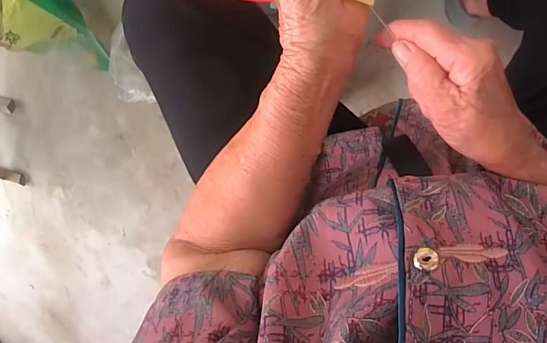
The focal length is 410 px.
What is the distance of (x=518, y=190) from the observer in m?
0.23

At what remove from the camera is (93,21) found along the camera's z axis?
82.4cm

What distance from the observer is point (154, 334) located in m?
0.23

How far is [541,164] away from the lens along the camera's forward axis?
233 mm

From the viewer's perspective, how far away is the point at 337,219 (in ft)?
0.79

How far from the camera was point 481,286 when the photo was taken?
7.16 inches

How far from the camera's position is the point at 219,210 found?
0.950 feet

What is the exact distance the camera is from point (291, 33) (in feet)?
0.80

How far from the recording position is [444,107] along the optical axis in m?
0.23
